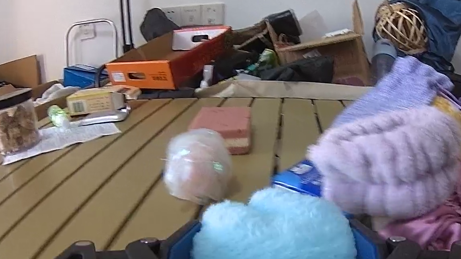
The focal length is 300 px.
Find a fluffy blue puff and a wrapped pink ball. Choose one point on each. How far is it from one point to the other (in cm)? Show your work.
Fluffy blue puff: at (272, 252), depth ≈ 11.1 cm
Wrapped pink ball: at (198, 164), depth ≈ 23.4 cm
Difference in the image plane ≈ 6.7 cm
Depth difference = 23.4 − 11.1 = 12.3 cm
Total distance = √(difference in the image plane² + depth difference²) = √(6.7² + 12.3²) = 14.0 cm
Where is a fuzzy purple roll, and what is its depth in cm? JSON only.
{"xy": [389, 160], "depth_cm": 16.1}
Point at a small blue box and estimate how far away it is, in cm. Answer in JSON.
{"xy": [298, 178], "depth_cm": 24.2}
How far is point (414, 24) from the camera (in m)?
0.90
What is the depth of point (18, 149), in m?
0.36
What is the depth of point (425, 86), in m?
0.25
